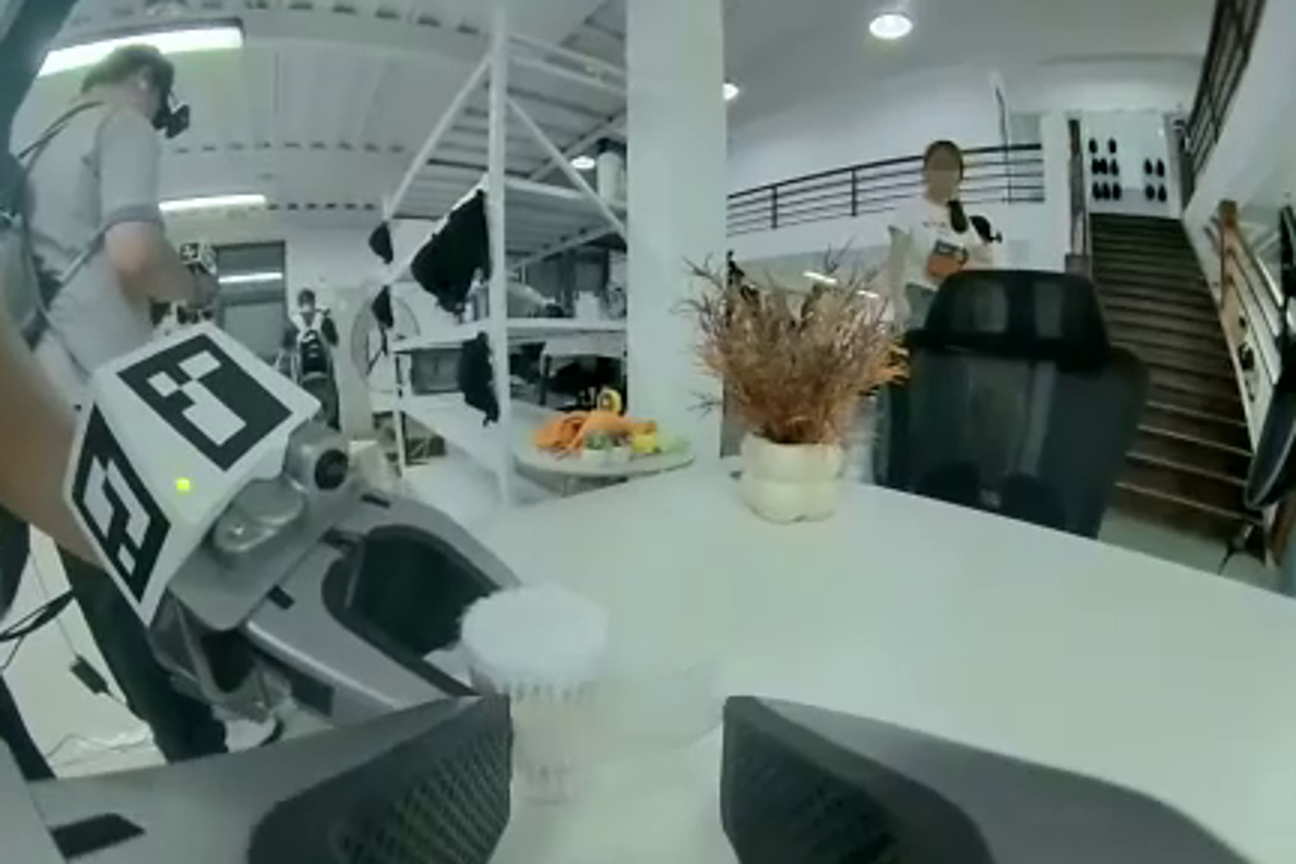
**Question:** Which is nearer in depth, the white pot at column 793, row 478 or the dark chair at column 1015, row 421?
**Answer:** The white pot

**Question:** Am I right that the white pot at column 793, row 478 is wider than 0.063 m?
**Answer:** Yes

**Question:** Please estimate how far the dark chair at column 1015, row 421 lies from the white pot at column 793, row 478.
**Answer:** Roughly 0.616 m

